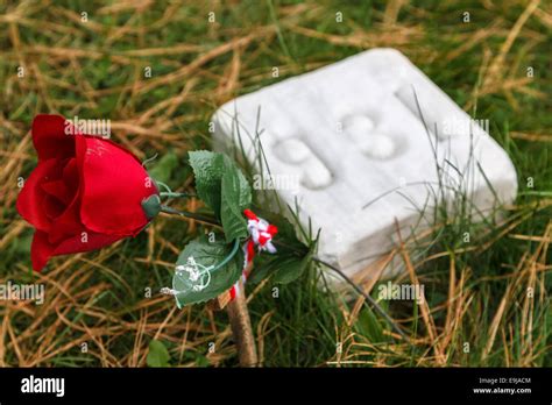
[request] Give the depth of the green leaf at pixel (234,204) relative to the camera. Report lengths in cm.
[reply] 78.2 cm from the camera.
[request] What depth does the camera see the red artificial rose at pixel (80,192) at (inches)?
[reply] Maybe 29.4 in.
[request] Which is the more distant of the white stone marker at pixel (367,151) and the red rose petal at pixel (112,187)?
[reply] The white stone marker.
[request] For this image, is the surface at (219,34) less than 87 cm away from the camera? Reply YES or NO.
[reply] NO
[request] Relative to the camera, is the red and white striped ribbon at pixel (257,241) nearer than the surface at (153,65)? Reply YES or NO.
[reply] YES
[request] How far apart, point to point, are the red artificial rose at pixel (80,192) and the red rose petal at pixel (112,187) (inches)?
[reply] Straight line: 0.6 in.
